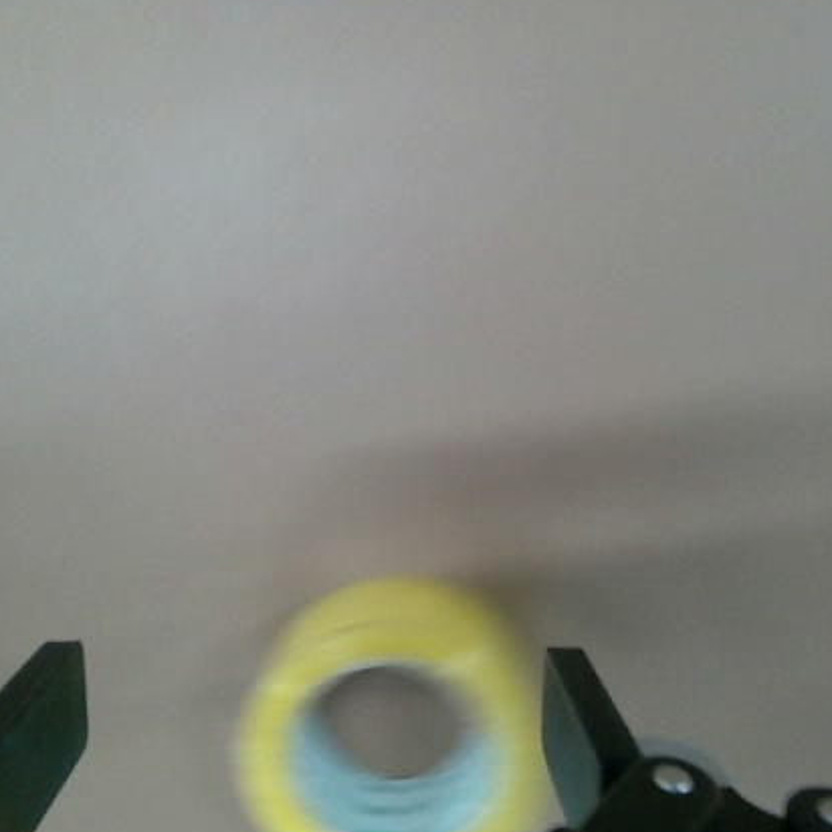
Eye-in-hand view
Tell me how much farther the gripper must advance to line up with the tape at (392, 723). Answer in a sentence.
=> Along the gripper's pointing direction, the tape at (392, 723) lies ahead of the fingertips by 15.9 cm.
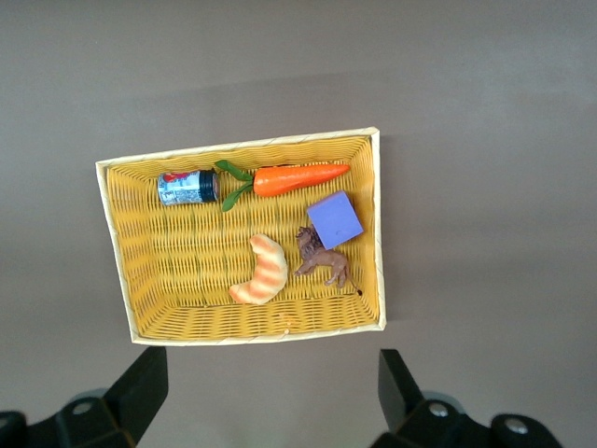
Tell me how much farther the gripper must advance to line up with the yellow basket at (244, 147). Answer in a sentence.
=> Along the gripper's pointing direction, the yellow basket at (244, 147) lies ahead of the fingertips by 33.9 cm.
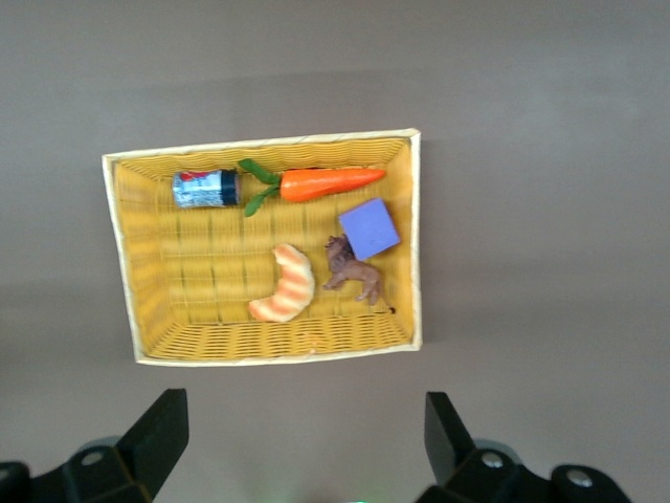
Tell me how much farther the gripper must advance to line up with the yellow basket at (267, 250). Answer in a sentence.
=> Along the gripper's pointing direction, the yellow basket at (267, 250) lies ahead of the fingertips by 42.2 cm.
